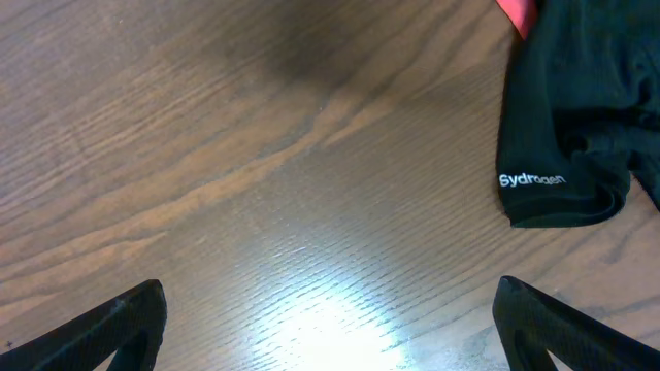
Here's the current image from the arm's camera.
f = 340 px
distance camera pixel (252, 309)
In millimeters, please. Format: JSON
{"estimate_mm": 261}

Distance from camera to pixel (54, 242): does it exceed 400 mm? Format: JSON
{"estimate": false}

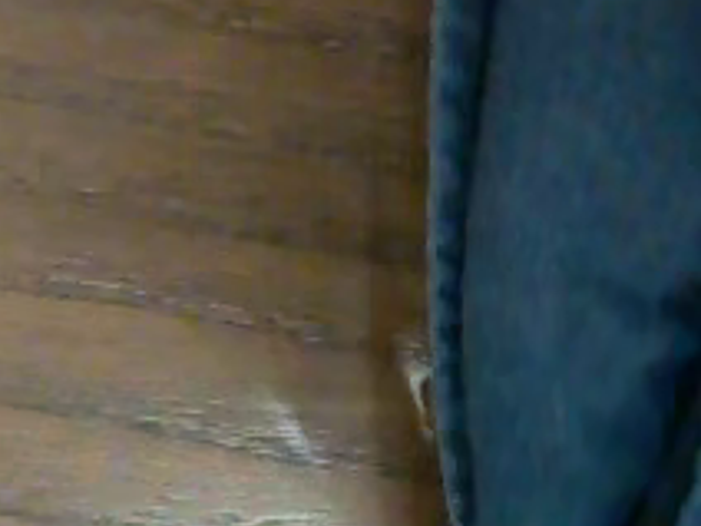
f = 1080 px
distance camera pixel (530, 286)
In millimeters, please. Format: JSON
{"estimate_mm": 81}

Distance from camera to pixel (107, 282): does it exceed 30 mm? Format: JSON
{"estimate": true}

